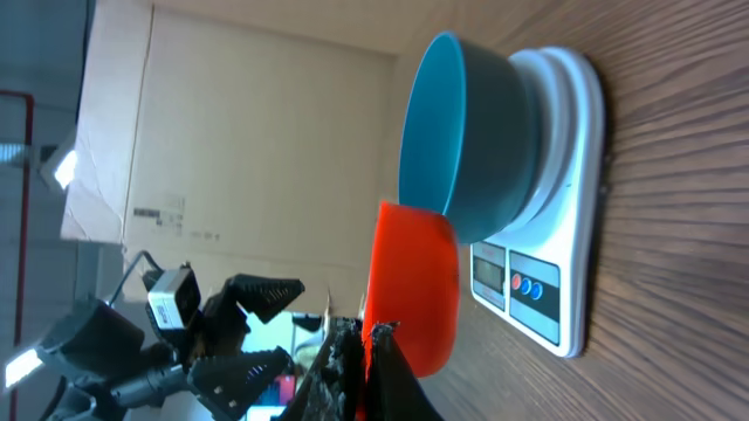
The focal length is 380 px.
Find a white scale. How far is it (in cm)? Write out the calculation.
Pixel: (529, 262)
Endpoints: (524, 332), (552, 47)
Apparent size = √((552 − 524)² + (332 − 47)²) = 286 px
Actual size ≈ 21.4 cm
Depth = focal length × actual size ÷ apparent size = 380 × 21.4 ÷ 286 = 28.4 cm
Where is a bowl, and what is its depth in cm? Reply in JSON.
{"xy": [469, 144], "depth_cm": 22.1}
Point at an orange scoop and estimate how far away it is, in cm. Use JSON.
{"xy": [412, 291], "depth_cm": 11.3}
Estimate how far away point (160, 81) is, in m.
0.993
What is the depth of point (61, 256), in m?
3.030
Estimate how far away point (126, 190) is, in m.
1.033
